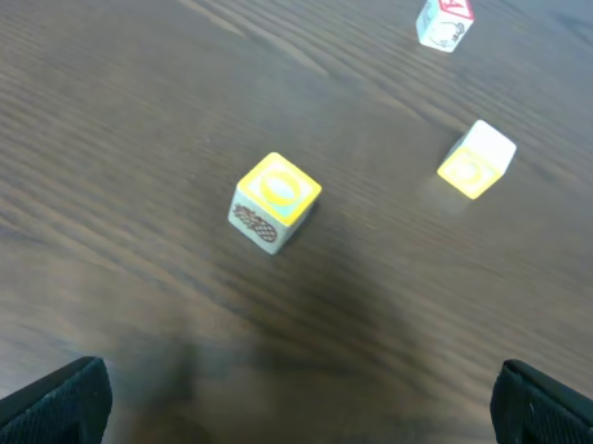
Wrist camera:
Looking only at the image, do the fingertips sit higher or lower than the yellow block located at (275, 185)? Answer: The fingertips are lower in the image.
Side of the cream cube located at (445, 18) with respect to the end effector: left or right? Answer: I'm going with right.
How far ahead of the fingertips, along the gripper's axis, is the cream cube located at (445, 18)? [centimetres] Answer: Roughly 28.4 cm ahead of the tips.
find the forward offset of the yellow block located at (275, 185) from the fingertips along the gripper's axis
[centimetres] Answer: The yellow block located at (275, 185): 10.9 cm.
